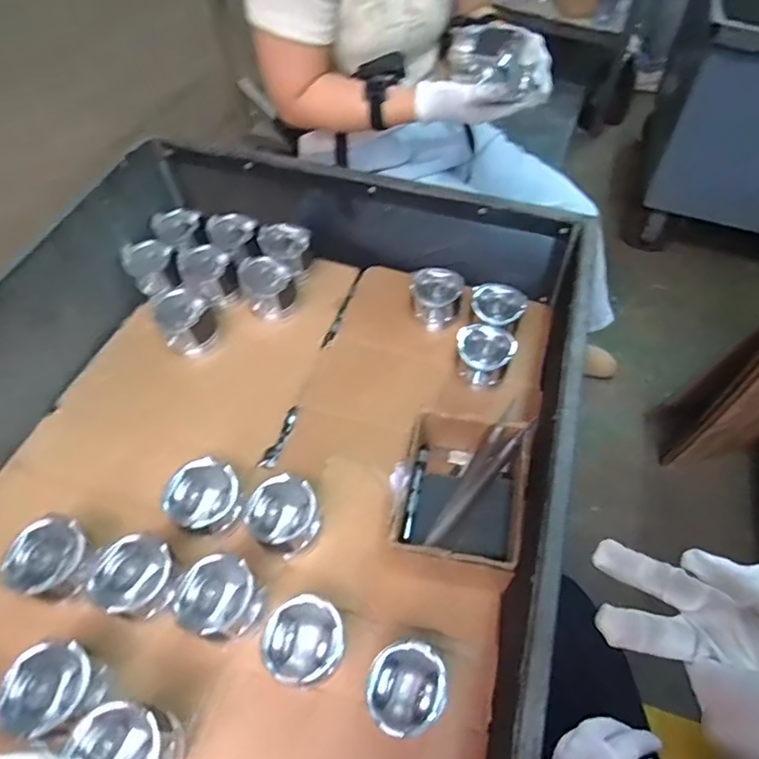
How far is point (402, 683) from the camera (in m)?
0.524
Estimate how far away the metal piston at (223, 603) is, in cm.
60.3
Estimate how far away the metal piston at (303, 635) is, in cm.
58.0
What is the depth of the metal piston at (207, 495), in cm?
66.5
